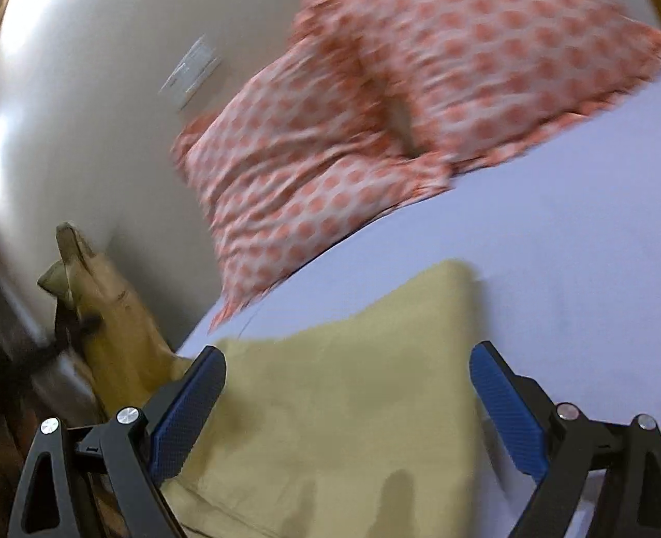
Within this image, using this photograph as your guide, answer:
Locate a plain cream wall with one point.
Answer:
[106, 51]

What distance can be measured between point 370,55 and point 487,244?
38.1 centimetres

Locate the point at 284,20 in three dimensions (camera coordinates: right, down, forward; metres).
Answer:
(-0.095, -0.465, 0.465)

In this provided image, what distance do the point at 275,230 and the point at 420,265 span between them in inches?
11.70

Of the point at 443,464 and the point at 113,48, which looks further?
the point at 113,48

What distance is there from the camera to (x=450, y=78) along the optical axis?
314 millimetres

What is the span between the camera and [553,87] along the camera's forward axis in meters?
0.251

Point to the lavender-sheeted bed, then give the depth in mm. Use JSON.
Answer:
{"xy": [607, 284], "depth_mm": 122}

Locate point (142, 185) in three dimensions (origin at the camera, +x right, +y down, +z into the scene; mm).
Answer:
(-541, -233, 779)

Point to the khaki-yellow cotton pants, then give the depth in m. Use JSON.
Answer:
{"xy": [349, 419], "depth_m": 0.172}

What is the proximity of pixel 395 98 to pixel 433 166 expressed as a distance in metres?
0.190

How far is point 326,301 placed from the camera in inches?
13.95

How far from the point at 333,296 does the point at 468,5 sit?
0.389 m

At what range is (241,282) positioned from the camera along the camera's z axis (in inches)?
22.06

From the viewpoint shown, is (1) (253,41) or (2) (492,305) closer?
(2) (492,305)

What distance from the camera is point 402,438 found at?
0.137 metres

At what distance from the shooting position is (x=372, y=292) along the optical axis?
301mm

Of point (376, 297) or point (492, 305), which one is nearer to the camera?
point (492, 305)

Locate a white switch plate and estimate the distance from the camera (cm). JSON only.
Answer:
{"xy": [191, 72], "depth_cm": 56.1}

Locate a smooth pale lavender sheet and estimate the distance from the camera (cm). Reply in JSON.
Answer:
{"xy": [607, 243], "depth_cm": 13.8}

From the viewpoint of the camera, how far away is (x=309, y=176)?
509mm

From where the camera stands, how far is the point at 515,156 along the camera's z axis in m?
0.305
